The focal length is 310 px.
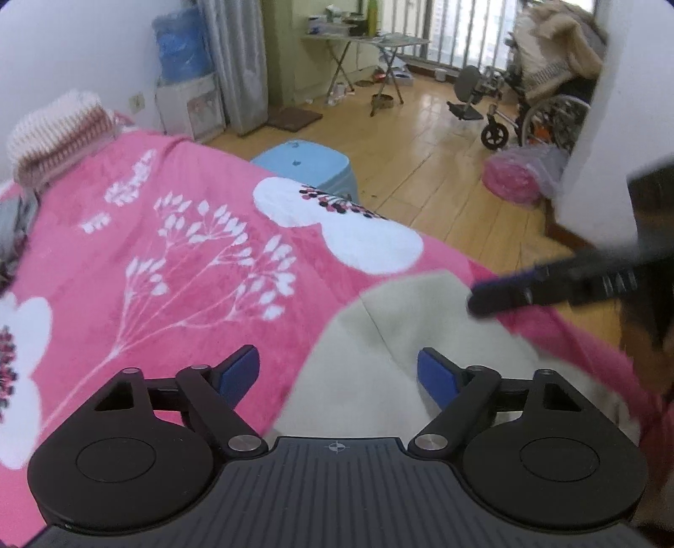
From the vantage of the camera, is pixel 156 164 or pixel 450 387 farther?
pixel 156 164

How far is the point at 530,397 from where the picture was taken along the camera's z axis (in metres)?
0.073

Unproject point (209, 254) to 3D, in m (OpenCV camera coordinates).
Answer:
(-0.119, -0.021, 0.278)

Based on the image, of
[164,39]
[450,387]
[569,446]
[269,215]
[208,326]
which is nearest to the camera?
[569,446]

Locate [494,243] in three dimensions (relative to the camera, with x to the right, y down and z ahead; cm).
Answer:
(56.4, -12.3, 103.5)

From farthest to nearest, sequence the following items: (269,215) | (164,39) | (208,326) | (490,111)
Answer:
(490,111), (164,39), (269,215), (208,326)

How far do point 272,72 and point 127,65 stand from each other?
0.832 metres

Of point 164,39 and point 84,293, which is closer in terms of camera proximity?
point 84,293

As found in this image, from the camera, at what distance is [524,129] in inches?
47.20

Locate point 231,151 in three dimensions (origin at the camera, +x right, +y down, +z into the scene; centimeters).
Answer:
(-52.1, -61.4, 139.7)

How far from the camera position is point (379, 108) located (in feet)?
5.736

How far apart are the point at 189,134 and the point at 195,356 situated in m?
1.592

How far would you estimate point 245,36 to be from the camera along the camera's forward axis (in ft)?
3.663

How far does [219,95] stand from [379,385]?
5.635ft

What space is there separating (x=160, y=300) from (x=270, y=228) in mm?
123

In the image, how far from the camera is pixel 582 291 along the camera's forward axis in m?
0.128

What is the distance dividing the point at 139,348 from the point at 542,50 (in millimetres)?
1472

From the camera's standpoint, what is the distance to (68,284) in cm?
25.2

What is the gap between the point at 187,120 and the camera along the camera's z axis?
1.342 meters

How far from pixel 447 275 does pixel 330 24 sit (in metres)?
1.798

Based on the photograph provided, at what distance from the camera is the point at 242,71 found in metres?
1.252

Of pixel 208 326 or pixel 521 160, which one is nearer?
pixel 208 326

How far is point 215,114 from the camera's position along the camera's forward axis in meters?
1.452
